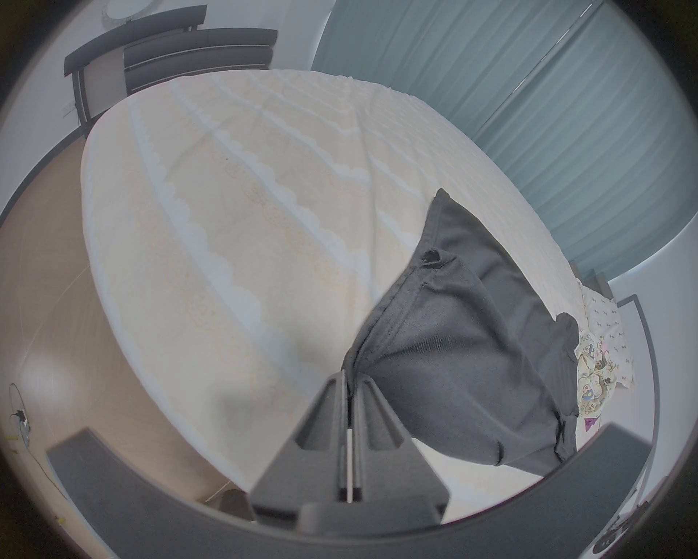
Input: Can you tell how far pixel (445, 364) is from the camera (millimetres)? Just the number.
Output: 134
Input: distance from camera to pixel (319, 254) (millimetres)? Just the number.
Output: 132
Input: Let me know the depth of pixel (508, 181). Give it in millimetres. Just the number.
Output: 713
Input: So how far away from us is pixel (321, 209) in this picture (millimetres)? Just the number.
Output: 151
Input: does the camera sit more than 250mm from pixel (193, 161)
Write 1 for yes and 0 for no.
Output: 0
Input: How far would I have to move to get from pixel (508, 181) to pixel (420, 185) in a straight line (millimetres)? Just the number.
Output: 941
